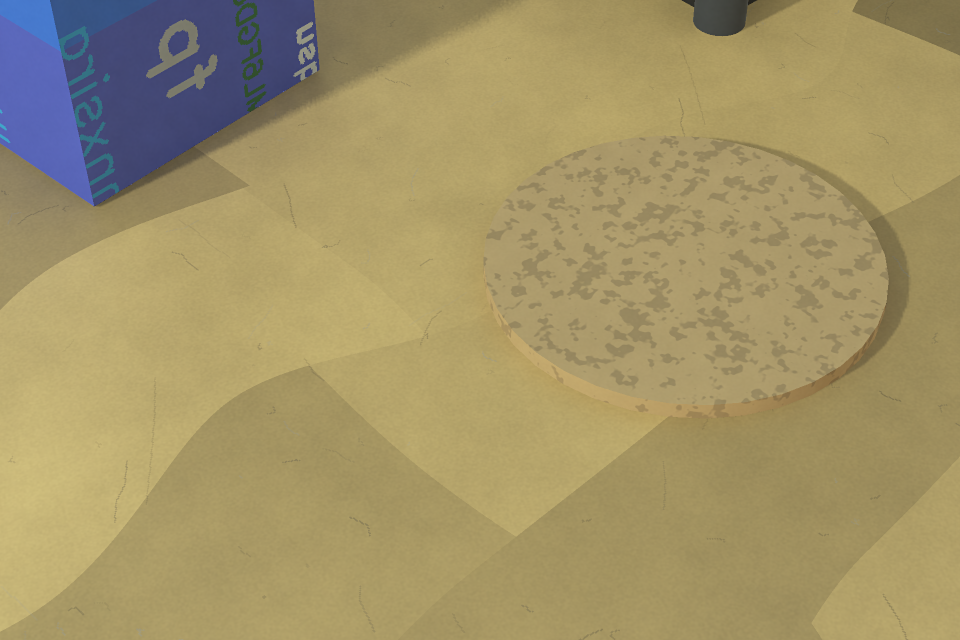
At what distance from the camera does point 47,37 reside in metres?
0.359

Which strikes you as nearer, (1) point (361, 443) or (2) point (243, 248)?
(1) point (361, 443)

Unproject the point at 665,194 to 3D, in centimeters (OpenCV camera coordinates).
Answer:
(4.3, -2.9, 38.6)

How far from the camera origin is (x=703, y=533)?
12.53 inches

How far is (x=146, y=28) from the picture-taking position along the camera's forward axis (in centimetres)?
37.4

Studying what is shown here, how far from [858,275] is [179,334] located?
0.149 meters

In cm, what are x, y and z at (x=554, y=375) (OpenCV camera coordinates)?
(1.6, 1.2, 34.8)

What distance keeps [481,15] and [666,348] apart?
13.8 cm

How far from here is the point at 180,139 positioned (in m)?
0.400

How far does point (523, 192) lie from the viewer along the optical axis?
0.386 meters

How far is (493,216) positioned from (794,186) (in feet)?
0.233

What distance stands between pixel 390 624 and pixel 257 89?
163mm

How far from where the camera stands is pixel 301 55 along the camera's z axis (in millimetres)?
420

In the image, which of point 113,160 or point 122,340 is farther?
point 113,160

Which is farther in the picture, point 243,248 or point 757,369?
point 243,248

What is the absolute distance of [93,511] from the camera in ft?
1.059

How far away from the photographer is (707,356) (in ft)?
1.139
